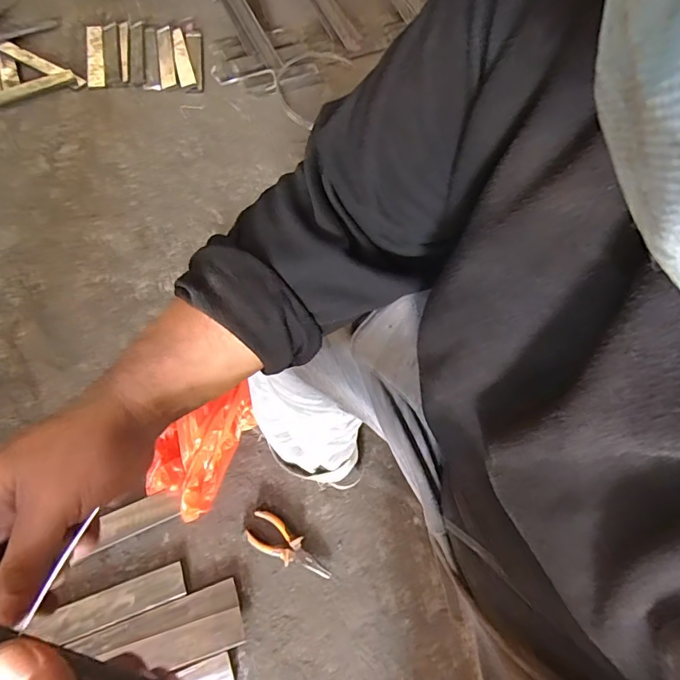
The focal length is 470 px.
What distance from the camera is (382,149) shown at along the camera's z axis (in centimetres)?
29.7

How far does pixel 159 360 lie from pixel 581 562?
0.860ft

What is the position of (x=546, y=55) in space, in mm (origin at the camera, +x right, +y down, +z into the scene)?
(88, -122, 202)

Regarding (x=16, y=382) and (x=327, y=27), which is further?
(x=327, y=27)

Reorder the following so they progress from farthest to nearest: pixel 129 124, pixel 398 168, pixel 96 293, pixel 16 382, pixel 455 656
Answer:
1. pixel 129 124
2. pixel 96 293
3. pixel 16 382
4. pixel 455 656
5. pixel 398 168

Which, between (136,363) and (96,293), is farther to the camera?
(96,293)

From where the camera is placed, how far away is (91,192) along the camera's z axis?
112.6 centimetres

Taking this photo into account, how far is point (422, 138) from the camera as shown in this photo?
0.28 metres

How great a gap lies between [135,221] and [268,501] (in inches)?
28.34

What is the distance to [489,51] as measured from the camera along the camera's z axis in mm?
222

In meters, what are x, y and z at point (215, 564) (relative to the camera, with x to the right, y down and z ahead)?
(-0.203, 0.361, 0.779)

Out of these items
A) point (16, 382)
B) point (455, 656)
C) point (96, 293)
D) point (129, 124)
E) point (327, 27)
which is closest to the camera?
point (455, 656)

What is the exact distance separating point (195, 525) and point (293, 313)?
23.63 inches

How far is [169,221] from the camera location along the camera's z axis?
109.9 centimetres

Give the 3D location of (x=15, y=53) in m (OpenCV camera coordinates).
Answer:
(-1.032, -0.911, 1.377)

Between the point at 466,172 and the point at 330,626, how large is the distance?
0.74 m

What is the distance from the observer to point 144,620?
2.360ft

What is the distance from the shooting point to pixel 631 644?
24.3cm

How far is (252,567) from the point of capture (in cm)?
78.6

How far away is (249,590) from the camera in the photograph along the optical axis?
2.518 feet

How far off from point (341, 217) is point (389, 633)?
689mm

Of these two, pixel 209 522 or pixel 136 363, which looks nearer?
pixel 136 363

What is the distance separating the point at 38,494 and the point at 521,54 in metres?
0.32
